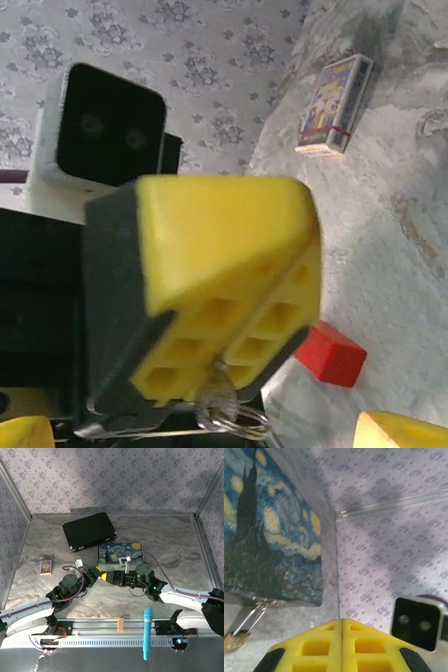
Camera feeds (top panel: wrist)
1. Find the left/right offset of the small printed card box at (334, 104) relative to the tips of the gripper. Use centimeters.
About 12.4cm to the right.
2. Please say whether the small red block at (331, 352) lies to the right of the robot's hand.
yes
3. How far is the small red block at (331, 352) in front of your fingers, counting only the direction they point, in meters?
About 0.193m, forward only.
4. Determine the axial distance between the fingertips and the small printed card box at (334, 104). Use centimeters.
About 38.1cm, forward only.
